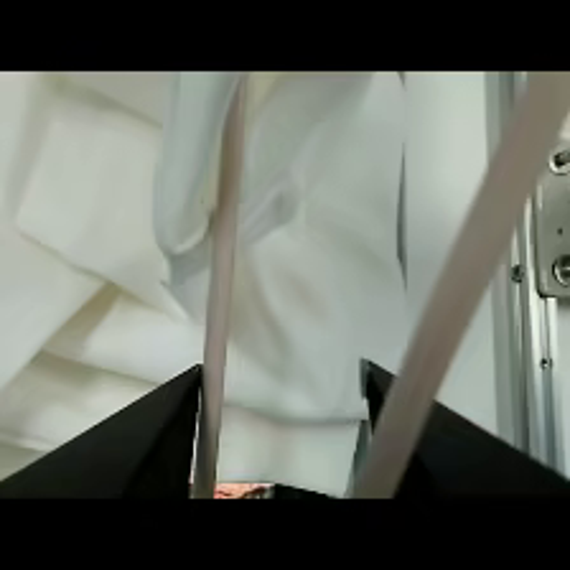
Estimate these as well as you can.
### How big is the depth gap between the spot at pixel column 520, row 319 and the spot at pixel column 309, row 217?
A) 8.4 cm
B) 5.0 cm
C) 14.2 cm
B) 5.0 cm

